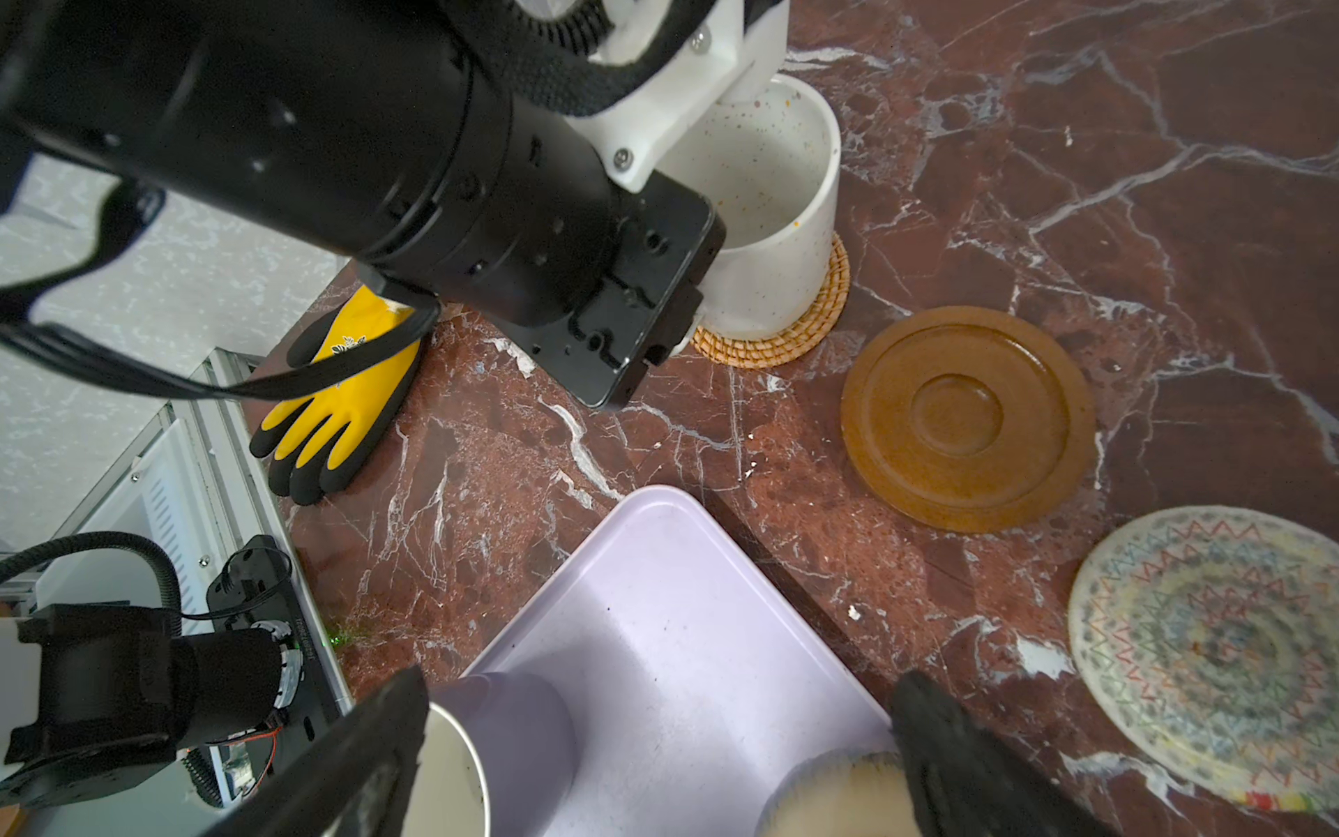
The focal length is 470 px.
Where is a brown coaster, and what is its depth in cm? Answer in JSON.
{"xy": [969, 423], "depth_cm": 23.7}
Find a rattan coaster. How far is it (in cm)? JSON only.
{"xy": [778, 350], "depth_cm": 27.9}
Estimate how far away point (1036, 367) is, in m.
0.231
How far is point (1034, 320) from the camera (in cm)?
24.4
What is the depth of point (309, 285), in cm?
48.8
